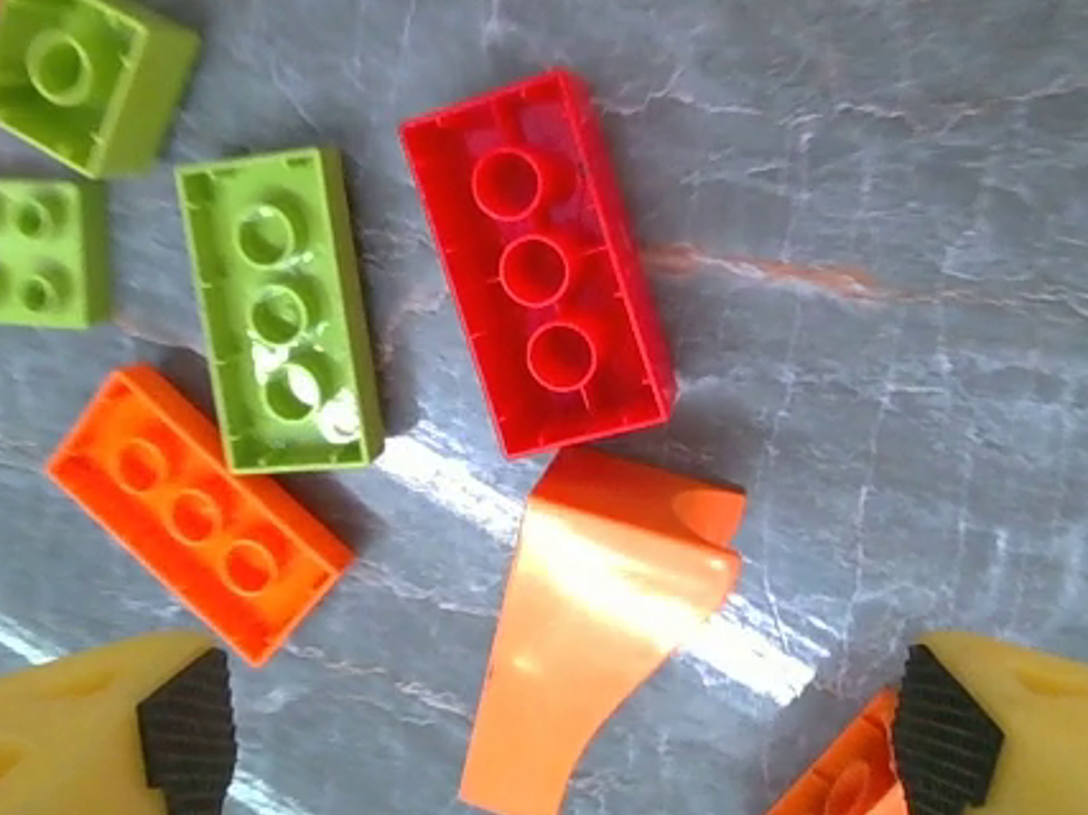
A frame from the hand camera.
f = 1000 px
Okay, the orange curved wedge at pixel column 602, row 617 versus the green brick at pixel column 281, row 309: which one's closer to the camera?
The orange curved wedge.
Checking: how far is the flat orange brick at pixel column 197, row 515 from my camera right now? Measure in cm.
Around 21.6 cm.
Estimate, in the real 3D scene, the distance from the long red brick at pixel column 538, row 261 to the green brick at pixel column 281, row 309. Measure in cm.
Around 5.9 cm.
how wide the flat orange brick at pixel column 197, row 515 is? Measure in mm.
Around 27 mm.
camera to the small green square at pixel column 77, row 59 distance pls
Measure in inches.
Around 7.7 in.
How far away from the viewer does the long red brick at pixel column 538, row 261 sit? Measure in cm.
Around 18.1 cm.
